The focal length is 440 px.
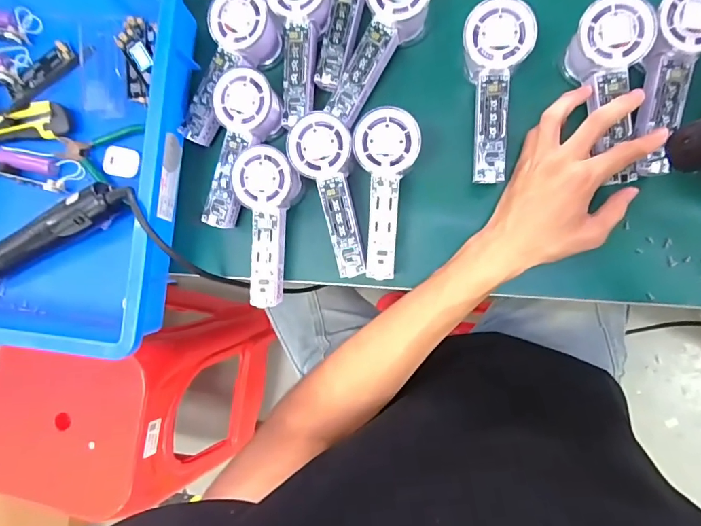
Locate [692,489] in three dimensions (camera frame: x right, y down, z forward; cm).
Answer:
(82.1, 54.4, 104.6)

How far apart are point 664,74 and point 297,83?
0.315 meters

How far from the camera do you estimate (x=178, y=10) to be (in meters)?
0.415

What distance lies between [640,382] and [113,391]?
1175mm

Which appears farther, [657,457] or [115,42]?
[657,457]

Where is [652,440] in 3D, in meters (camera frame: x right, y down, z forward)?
(0.745, 0.438, 1.075)

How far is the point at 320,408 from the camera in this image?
0.362m

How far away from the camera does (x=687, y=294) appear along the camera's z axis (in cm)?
39.1

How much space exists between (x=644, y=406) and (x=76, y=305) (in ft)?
4.037

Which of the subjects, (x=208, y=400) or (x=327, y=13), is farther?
(x=208, y=400)

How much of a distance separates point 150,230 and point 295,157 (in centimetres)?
14.7

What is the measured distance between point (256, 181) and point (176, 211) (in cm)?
12.4

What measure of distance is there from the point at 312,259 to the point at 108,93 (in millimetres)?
284

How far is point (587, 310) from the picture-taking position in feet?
1.821

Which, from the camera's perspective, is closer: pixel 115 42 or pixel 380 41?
pixel 380 41

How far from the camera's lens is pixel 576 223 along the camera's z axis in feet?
1.166

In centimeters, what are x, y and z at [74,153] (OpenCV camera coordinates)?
(-29.9, -11.9, 47.2)

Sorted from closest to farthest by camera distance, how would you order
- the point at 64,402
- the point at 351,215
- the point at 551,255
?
1. the point at 551,255
2. the point at 351,215
3. the point at 64,402

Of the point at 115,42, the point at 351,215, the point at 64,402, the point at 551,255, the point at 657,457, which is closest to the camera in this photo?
the point at 551,255

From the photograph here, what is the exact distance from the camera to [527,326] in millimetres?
572

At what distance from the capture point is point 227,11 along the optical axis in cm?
40.5

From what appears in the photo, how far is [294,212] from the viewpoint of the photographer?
44.9 cm

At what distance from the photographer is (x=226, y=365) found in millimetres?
1219
